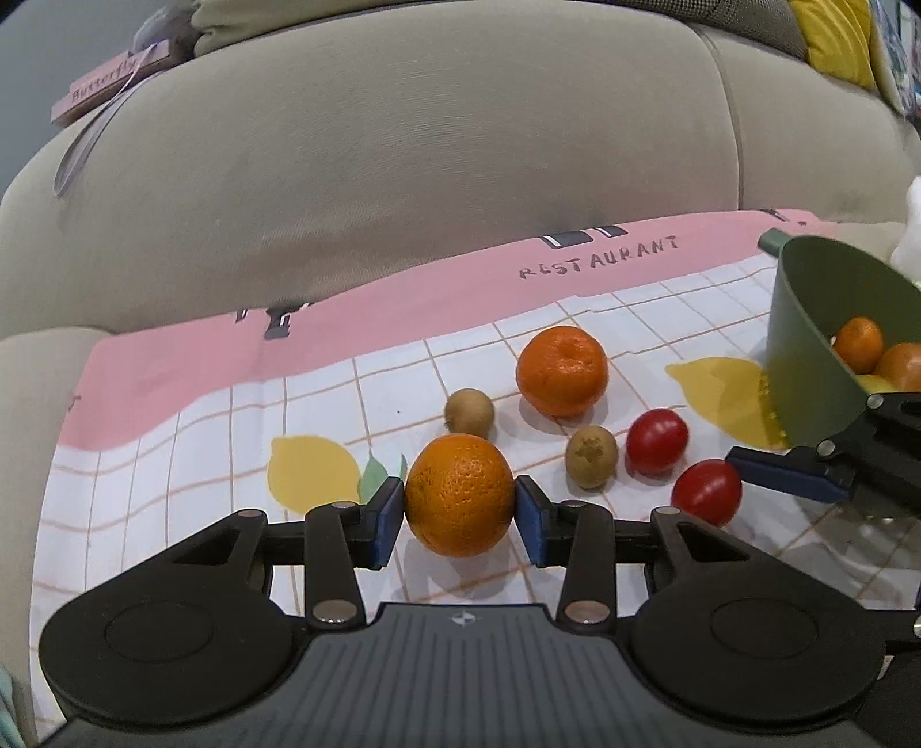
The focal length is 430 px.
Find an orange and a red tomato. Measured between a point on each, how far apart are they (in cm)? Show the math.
Orange: at (459, 504), depth: about 12.9 cm
Red tomato: at (708, 489), depth: about 14.2 cm
Difference in the image plane: about 9.5 cm
Depth difference = 14.2 - 12.9 = 1.3 cm
Straight-line distance = sqrt(difference in the image plane^2 + depth difference^2) = sqrt(9.5^2 + 1.3^2) = 9.6 cm
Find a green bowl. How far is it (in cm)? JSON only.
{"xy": [826, 284], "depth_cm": 21.6}
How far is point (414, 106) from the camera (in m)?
0.330
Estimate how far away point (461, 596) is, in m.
0.162
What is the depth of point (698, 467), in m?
0.150
